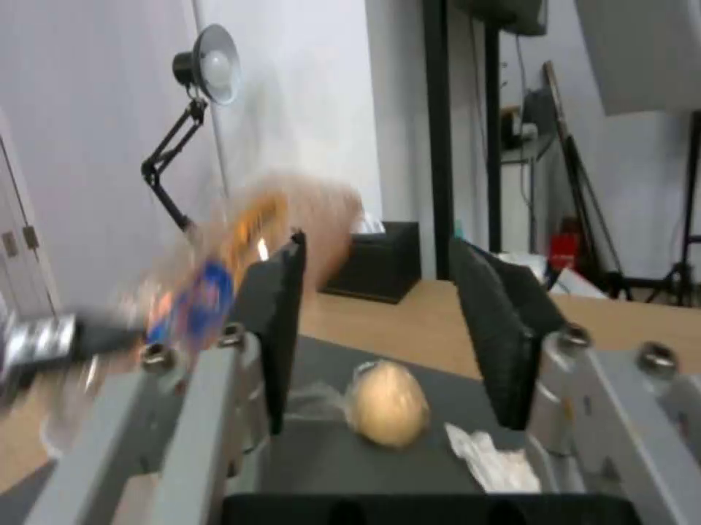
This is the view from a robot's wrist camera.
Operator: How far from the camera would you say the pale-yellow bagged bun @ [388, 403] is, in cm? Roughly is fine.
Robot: 37
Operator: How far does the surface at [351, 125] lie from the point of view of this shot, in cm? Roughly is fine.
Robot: 77
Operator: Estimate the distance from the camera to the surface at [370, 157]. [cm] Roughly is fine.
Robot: 76
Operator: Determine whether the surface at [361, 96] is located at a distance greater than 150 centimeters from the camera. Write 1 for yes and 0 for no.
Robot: 0
